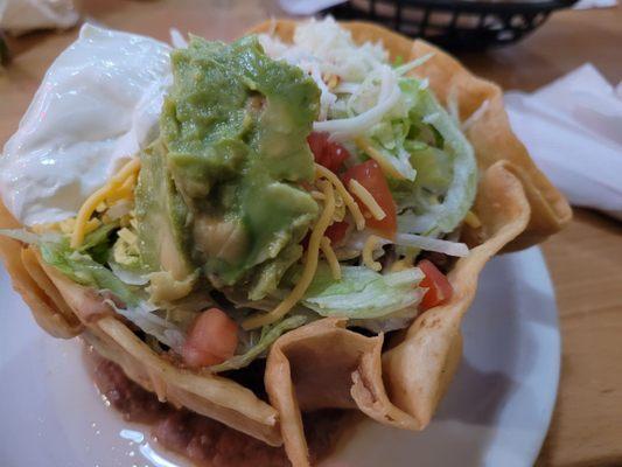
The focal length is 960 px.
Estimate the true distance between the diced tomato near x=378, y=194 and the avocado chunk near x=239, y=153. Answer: roughly 6.1cm
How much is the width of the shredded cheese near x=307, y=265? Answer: roughly 0.4cm
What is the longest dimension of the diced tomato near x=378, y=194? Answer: roughly 2.8cm
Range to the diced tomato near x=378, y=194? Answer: roughly 33.4cm
